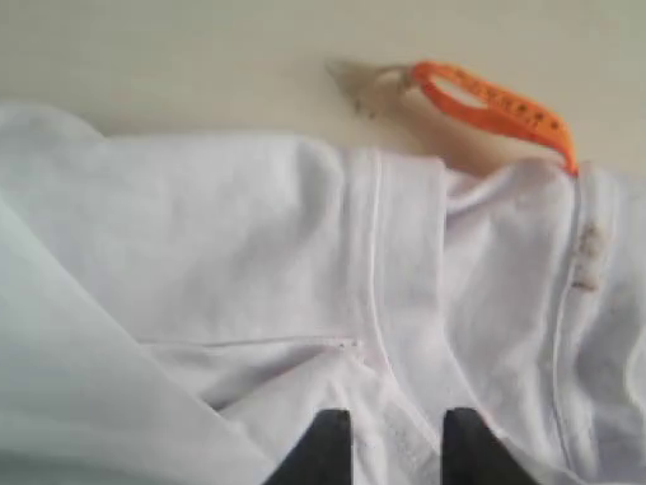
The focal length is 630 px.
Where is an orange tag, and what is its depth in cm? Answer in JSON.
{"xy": [513, 115], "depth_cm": 16.5}
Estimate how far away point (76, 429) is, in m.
0.147
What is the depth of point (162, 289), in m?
0.156
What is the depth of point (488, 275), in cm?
17.9
